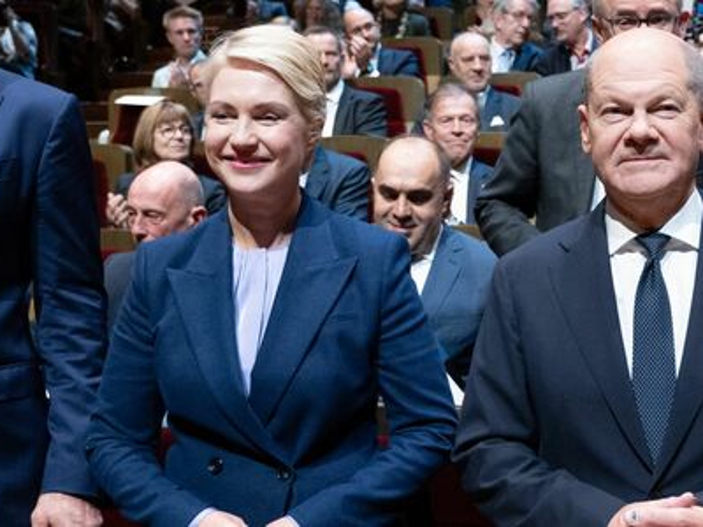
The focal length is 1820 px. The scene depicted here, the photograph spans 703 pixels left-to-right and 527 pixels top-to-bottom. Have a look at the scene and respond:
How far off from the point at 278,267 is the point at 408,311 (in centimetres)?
15

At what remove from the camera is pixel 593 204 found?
2.83m

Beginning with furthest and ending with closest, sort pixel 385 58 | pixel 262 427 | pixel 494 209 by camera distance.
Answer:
pixel 385 58 > pixel 494 209 > pixel 262 427

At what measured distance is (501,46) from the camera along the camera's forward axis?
8659 millimetres

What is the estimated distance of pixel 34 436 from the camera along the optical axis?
6.61 ft

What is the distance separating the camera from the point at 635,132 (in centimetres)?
188

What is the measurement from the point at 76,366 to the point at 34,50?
24.4 feet

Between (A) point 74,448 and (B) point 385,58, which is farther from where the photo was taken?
(B) point 385,58

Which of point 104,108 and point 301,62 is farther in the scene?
point 104,108

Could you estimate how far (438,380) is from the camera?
2028mm

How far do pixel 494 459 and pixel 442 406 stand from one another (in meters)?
0.13

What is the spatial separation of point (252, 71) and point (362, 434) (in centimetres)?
42

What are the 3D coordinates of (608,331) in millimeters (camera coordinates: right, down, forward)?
(267, 70, 1904)

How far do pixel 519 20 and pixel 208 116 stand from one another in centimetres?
663

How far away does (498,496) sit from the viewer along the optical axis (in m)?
1.90

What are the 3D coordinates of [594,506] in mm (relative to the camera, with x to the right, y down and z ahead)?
(244, 244, 1841)

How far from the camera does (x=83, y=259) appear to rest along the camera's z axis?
1997mm

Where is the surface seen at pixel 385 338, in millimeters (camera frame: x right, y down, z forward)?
(38, 82, 2007)

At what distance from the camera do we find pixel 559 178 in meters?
2.83

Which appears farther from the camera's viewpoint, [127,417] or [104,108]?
[104,108]

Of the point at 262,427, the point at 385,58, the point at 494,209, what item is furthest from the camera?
the point at 385,58

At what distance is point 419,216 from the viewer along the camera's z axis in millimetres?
3384

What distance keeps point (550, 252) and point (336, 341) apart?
0.25 m
